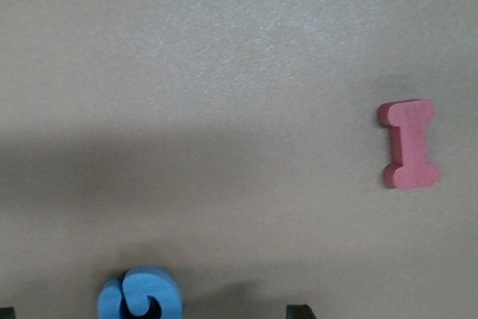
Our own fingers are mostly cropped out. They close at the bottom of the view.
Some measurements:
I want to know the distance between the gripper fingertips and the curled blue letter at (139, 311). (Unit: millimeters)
8 mm
